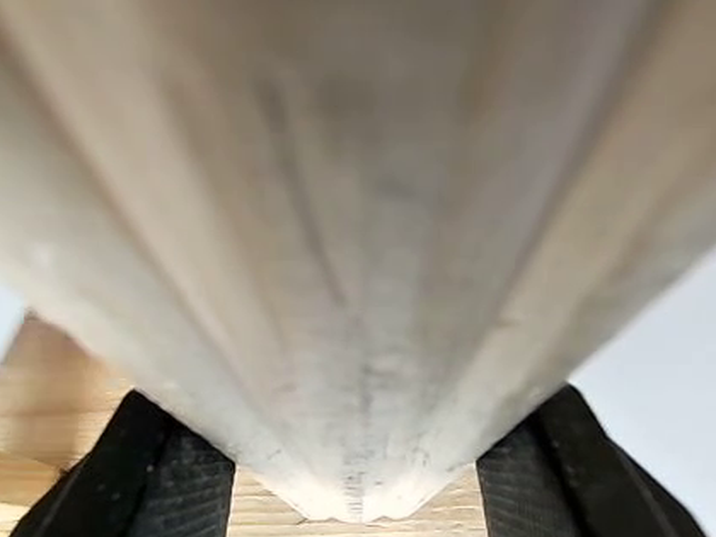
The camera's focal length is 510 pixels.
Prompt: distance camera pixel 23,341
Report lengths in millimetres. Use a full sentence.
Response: Pixel 23,341 sits 219 millimetres from the camera.

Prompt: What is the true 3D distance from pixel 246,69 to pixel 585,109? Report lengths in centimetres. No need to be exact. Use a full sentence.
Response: distance from pixel 246,69 to pixel 585,109 is roughly 2 centimetres

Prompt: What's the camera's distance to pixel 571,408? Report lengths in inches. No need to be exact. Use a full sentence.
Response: Pixel 571,408 lies at roughly 3 inches from the camera.

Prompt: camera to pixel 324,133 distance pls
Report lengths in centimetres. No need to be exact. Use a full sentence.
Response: In camera coordinates, pixel 324,133 has a depth of 4 centimetres.

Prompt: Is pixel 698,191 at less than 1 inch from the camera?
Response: no

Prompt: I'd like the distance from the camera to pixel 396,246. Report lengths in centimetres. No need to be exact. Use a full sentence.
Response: Relative to the camera, pixel 396,246 sits at a depth of 5 centimetres.

